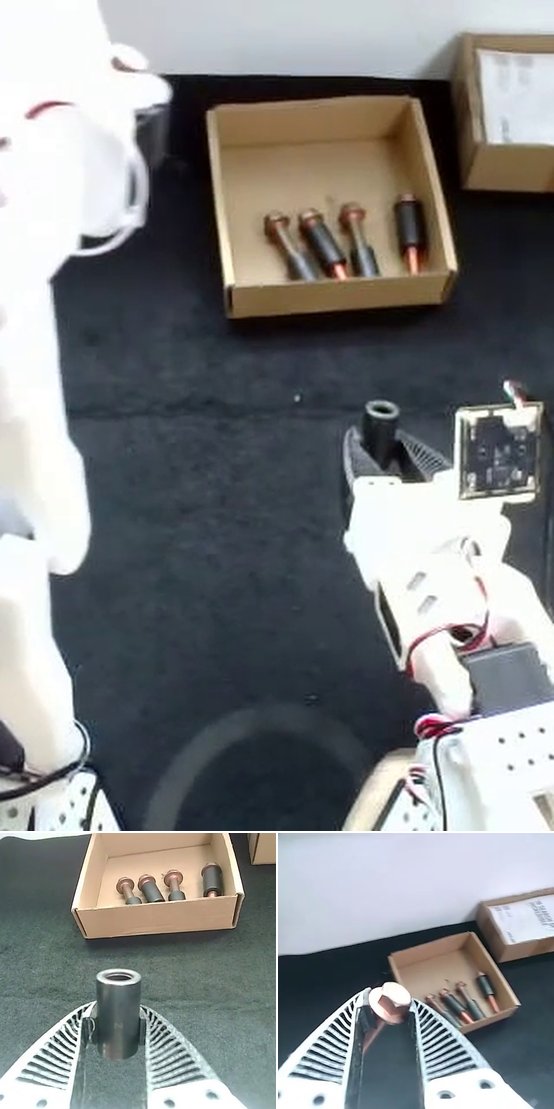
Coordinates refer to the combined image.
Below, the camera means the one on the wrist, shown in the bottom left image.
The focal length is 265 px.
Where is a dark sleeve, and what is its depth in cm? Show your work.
Pixel: (118, 1008)
Endpoints: (117, 969), (117, 1060)
Size in the image = 1060 - 969 = 91 px
True size ≈ 4.1 cm
Depth = focal length · true size / size in the image = 265 · 4.1 / 91 = 11.9 cm
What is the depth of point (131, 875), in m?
0.326
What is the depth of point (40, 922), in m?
0.310
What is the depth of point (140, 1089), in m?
0.186
